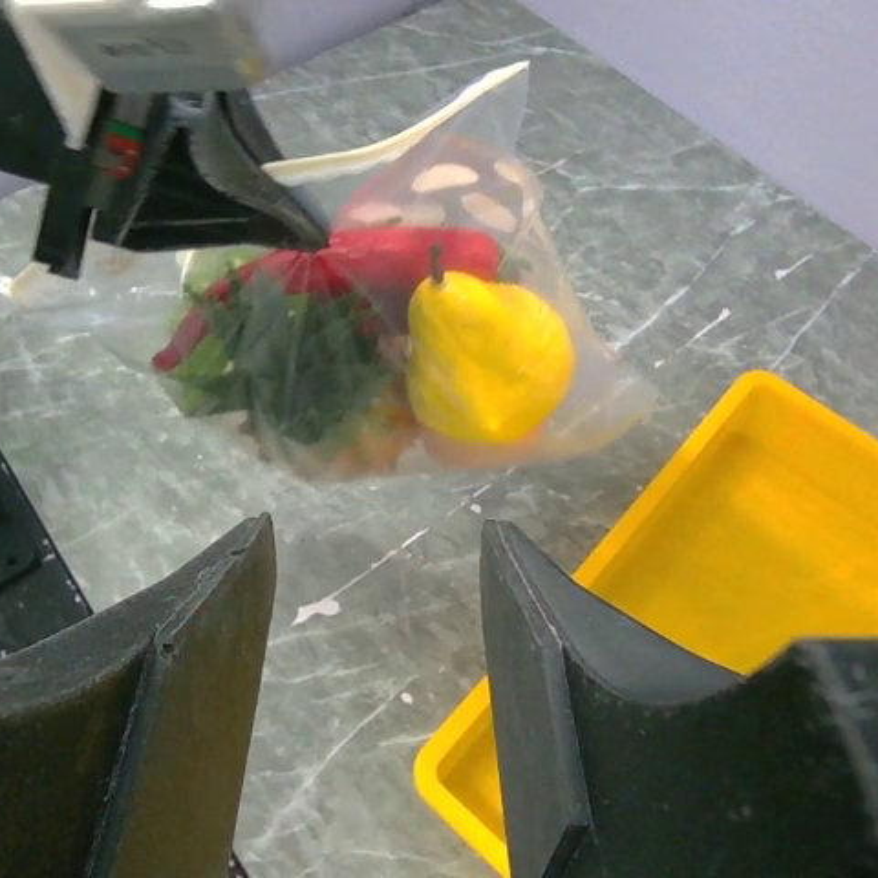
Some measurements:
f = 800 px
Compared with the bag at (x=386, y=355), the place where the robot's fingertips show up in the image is lower.
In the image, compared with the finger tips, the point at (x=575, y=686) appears lower.
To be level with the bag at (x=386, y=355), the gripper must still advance 161 millimeters.
